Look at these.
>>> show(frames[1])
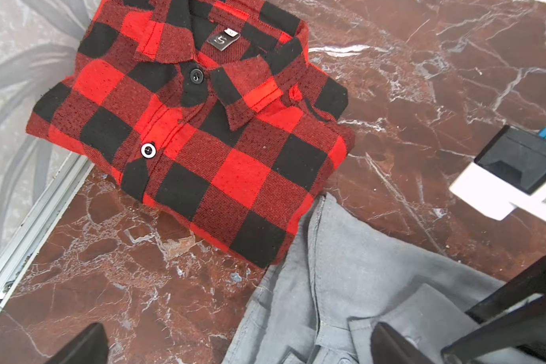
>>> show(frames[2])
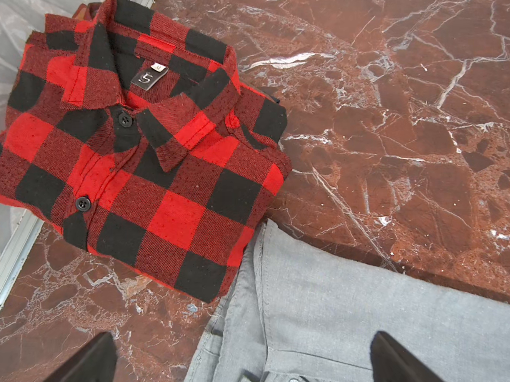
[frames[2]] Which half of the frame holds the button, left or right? left
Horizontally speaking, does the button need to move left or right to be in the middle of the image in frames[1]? right
